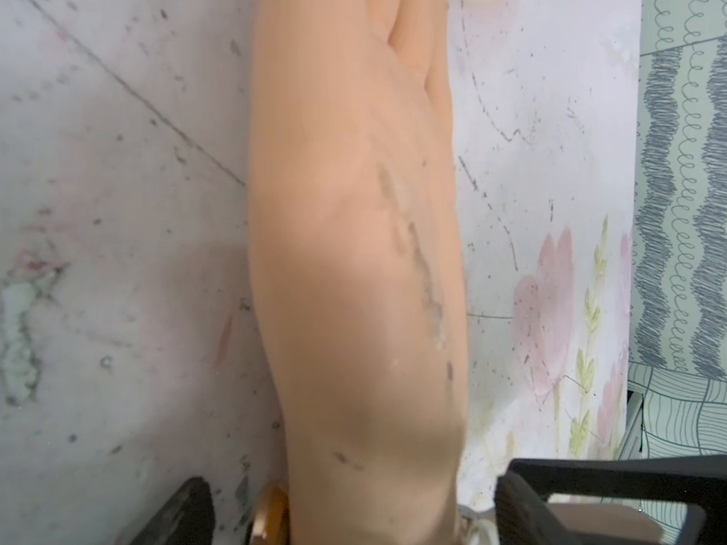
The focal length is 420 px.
**Question:** Estimate the camera's range to the surface at (x=512, y=164). Answer in centimetres. Just the number.
**Answer:** 18.3

**Question:** how far away is the surface at (x=560, y=218) from the camera in this shot
Answer in centimetres. Just the number.
**Answer:** 23.4

**Question:** Kindly provide the distance between the surface at (x=531, y=3) and the surface at (x=539, y=56). Answer in centimetres. Just the number.
**Answer:** 2.2

**Question:** Please report the distance between the lens and the surface at (x=537, y=67). Answer in centimetres. Just the number.
**Answer:** 19.7

**Question:** distance from camera to the surface at (x=539, y=56)? Answer in centimetres. Just the number.
**Answer:** 19.8

**Question:** At what distance from the camera does the surface at (x=565, y=368) appear? Answer in centimetres. Just the number.
**Answer:** 25.9

